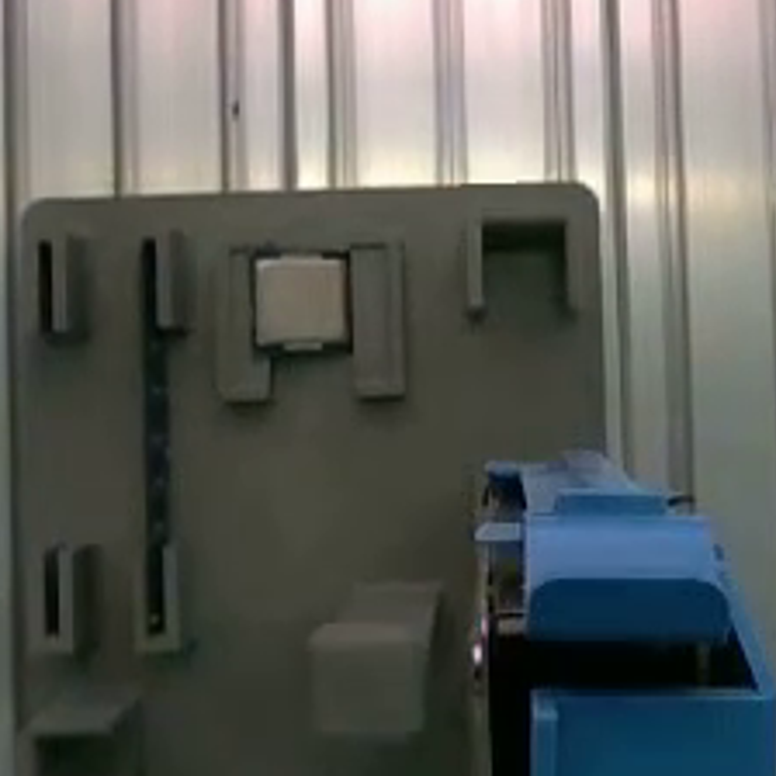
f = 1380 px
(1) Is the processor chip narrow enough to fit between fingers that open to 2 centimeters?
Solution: nope
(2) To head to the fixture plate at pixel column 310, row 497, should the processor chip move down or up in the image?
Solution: down
